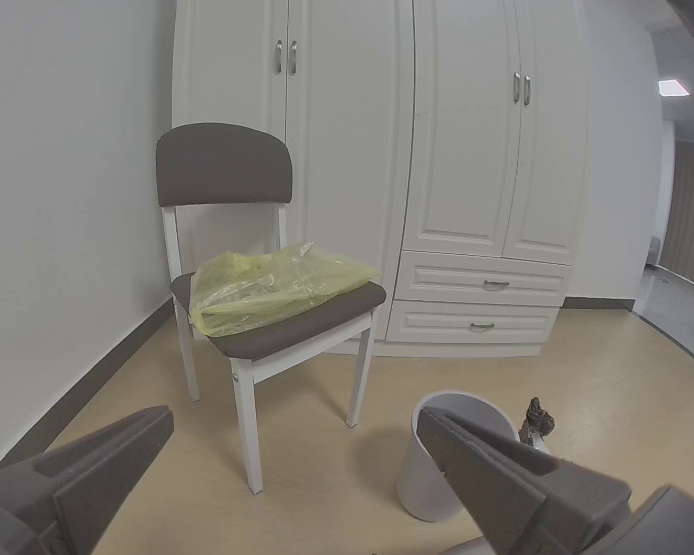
- distance from camera to the spot at pixel 155,188?
- 944 millimetres
- How much farther into the scene does the spot at pixel 351,399 lie than the spot at pixel 297,326?
- 299 millimetres
- Need depth of the spot at pixel 253,30 from the camera.
- 637 millimetres
